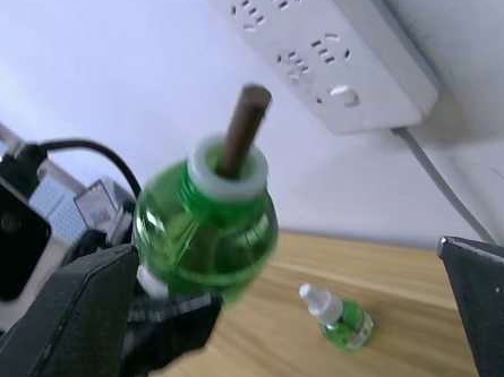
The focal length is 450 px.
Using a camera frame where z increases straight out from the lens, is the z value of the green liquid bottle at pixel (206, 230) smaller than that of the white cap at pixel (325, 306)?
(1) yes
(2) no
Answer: 1
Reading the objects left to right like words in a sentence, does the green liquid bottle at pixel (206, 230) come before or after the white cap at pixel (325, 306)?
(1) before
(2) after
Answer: 1
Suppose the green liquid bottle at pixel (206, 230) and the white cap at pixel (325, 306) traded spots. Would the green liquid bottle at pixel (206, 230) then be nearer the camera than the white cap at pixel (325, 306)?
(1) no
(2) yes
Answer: 1
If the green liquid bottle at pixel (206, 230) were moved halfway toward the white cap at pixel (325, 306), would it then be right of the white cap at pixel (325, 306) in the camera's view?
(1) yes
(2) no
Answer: 2
